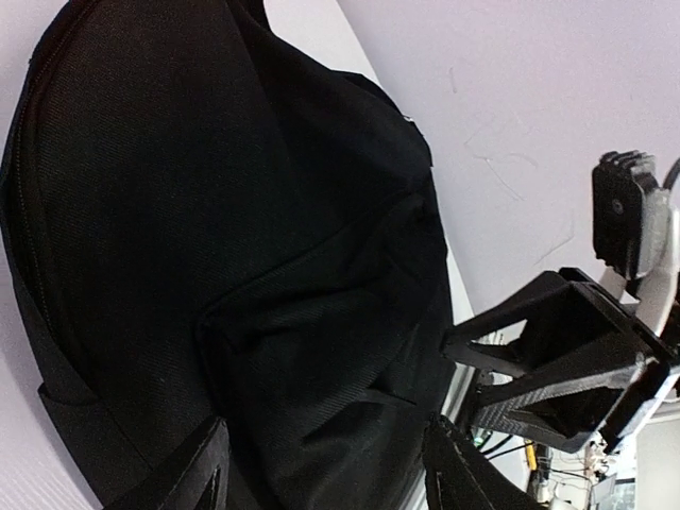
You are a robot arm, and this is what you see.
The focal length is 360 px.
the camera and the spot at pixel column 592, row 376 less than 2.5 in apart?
Nope.
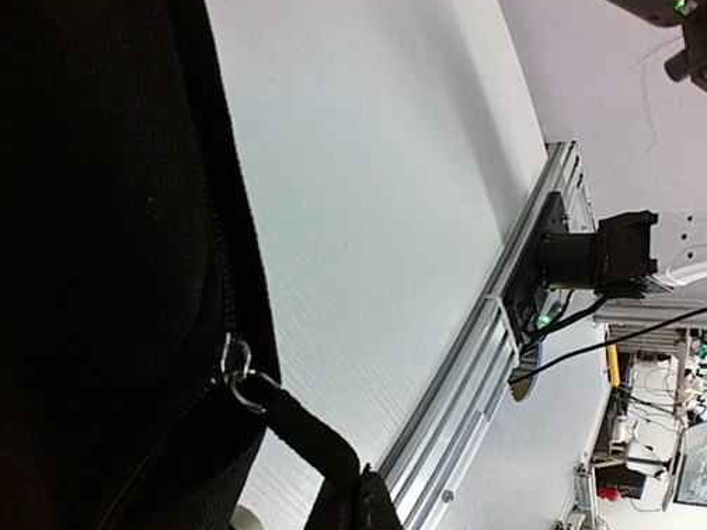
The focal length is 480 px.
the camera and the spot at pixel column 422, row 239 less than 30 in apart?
Yep.
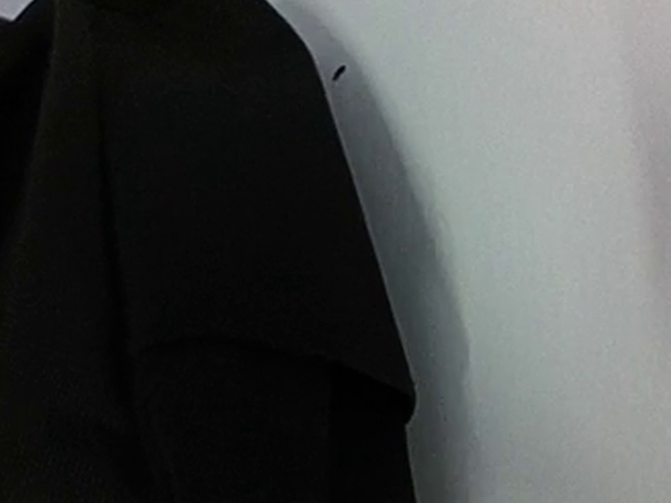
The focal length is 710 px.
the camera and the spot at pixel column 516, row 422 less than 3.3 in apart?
Nope.
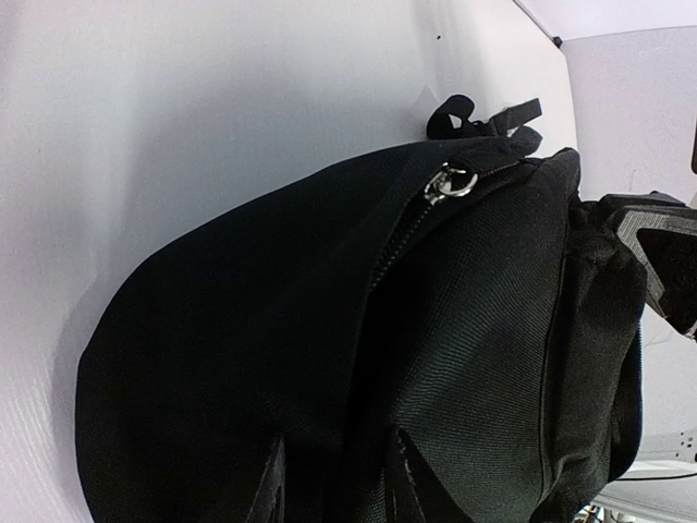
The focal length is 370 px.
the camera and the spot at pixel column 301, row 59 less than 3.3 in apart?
Nope.
